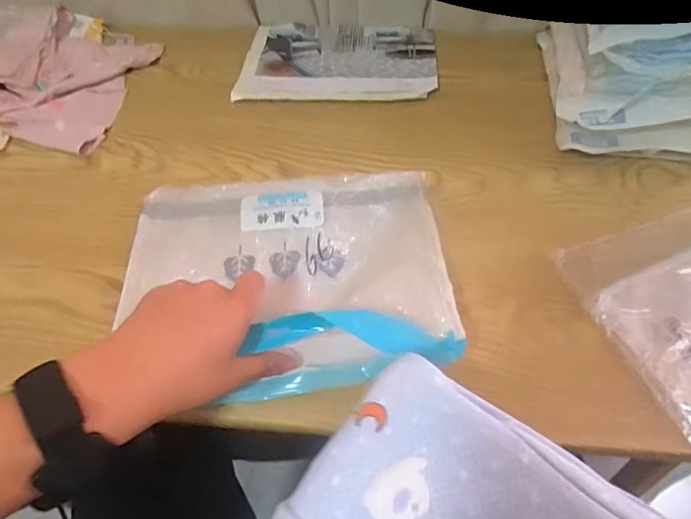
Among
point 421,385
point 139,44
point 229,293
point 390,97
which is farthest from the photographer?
point 139,44

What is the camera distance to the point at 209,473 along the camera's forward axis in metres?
0.51

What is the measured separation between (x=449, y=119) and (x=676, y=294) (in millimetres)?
305

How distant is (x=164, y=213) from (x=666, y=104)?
50.7 cm

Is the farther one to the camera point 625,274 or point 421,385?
point 625,274

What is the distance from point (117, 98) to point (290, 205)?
33.4cm

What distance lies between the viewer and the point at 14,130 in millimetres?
587

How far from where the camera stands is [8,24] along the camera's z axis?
75.1cm

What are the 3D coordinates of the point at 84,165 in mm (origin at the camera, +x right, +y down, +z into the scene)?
(-300, -108, 558)

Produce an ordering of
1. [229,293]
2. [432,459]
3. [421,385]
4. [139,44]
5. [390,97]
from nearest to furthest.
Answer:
[432,459] → [421,385] → [229,293] → [390,97] → [139,44]

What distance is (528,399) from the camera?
1.254 feet

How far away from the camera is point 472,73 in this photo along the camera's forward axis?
0.65 metres

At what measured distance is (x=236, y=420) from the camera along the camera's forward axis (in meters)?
0.37

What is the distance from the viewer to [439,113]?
596mm

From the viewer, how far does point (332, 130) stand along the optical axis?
1.906 feet

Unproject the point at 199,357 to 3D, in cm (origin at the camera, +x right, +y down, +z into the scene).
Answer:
(-9.1, 6.1, 30.4)

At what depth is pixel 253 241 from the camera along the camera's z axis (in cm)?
47.3

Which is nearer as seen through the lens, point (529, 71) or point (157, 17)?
point (529, 71)

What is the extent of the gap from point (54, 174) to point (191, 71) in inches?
9.72

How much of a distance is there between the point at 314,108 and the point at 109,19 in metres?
0.40

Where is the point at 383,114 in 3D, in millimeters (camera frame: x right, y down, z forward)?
(46, -179, 598)

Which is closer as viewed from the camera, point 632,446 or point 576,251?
point 632,446

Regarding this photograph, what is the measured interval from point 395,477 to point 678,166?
479 mm
